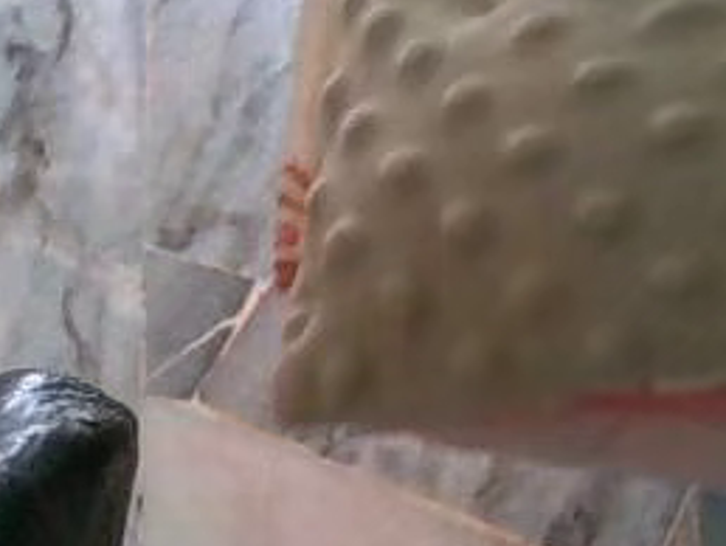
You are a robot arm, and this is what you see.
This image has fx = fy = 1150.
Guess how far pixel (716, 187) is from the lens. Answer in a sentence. The camera sees pixel (716, 187) at a depth of 195 millimeters.
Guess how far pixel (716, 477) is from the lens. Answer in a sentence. The camera sees pixel (716, 477) at a depth of 236 millimeters.
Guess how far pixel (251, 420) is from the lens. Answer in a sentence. The camera sees pixel (251, 420) at a depth of 730 millimeters.
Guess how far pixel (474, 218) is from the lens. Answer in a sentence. The camera sees pixel (474, 218) at a depth of 213 millimeters.
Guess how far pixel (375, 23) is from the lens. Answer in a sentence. The camera sees pixel (375, 23) at a depth of 245 millimeters.
